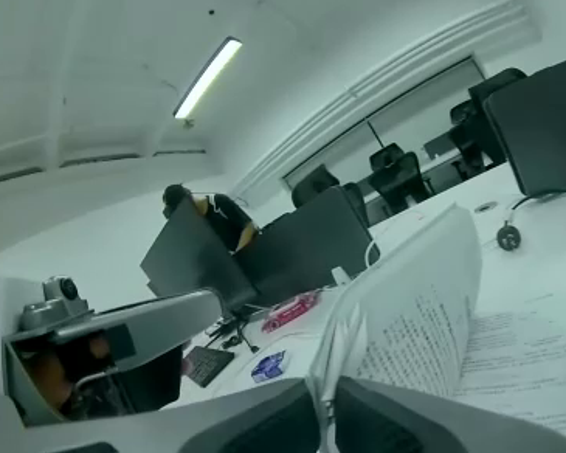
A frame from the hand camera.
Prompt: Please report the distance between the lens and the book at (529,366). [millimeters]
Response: 111

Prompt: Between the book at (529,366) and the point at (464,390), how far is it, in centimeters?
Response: 6.5

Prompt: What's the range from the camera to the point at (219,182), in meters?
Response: 4.480

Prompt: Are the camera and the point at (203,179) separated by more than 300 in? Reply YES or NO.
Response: NO

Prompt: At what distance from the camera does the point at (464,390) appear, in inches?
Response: 5.6

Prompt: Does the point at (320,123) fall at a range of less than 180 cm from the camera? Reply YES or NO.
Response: NO

